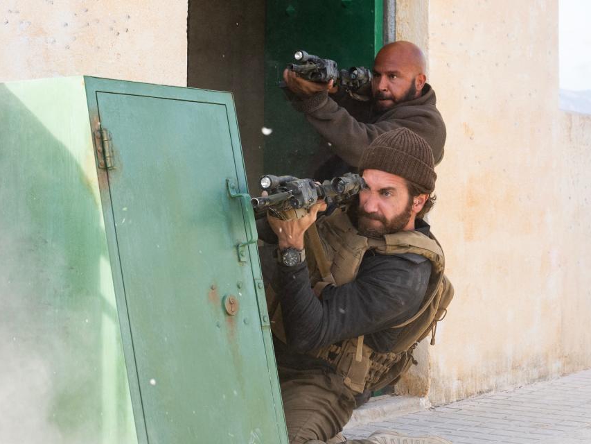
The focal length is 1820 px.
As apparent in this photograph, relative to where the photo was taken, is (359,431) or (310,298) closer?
(310,298)

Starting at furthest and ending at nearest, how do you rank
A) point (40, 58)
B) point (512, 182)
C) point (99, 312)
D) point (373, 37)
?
point (512, 182)
point (373, 37)
point (40, 58)
point (99, 312)

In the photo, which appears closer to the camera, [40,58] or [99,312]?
[99,312]

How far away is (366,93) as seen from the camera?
8252mm

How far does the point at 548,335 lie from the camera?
41.3 feet

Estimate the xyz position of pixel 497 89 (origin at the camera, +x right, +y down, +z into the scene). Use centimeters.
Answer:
(128, -84, 1152)

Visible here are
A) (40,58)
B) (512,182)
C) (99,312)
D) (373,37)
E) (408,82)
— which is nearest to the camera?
(99,312)

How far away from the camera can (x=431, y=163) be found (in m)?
6.90

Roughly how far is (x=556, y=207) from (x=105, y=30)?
22.5ft

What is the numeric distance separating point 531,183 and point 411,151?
17.9 feet

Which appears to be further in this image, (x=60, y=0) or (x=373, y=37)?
(x=373, y=37)

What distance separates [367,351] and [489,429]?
264 centimetres

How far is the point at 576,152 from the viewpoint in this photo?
13.4 metres

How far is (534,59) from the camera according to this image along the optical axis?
40.2 ft

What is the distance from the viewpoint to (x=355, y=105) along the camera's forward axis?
27.9 ft

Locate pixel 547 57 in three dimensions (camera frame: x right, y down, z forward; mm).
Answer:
(1729, -1131, 12501)

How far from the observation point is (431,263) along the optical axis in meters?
6.93

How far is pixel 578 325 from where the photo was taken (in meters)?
13.5

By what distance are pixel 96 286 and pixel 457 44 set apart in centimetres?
636

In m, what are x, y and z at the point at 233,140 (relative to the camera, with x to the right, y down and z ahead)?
(-0.19, -0.25, 5.55)

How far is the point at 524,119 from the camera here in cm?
1202

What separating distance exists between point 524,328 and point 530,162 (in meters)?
1.10

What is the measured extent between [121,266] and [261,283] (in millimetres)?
906
